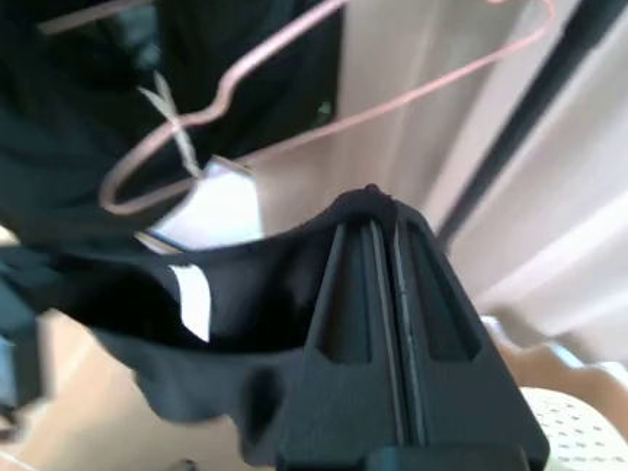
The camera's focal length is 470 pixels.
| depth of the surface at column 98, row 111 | 55.1 centimeters |
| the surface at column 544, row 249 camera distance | 93.1 centimeters |
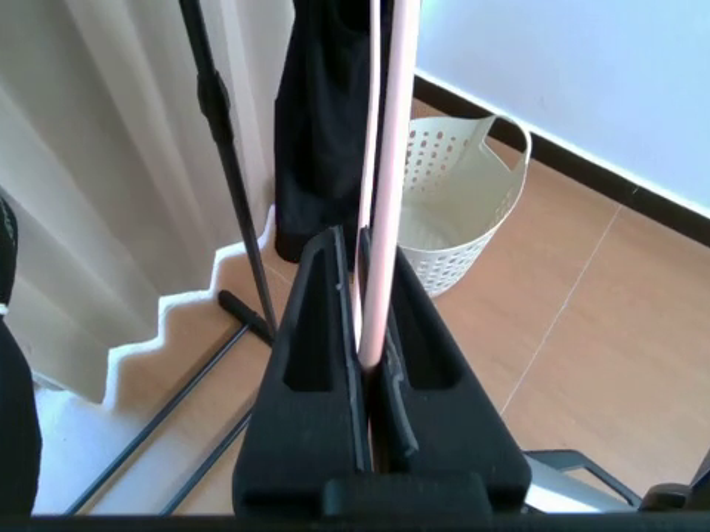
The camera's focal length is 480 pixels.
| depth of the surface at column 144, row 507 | 102.6 centimeters |
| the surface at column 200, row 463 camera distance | 108.0 centimeters |
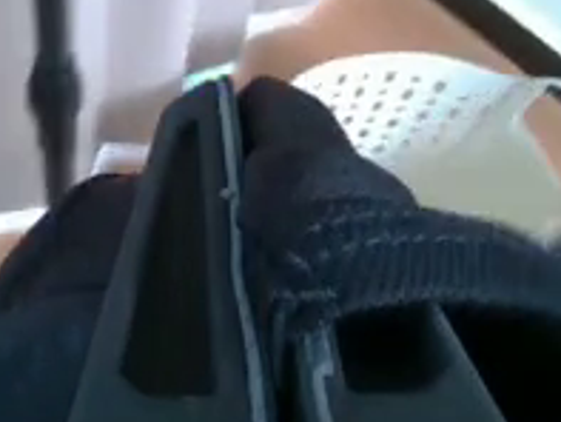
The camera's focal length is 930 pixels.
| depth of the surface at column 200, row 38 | 137.0 centimeters |
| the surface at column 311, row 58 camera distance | 160.6 centimeters |
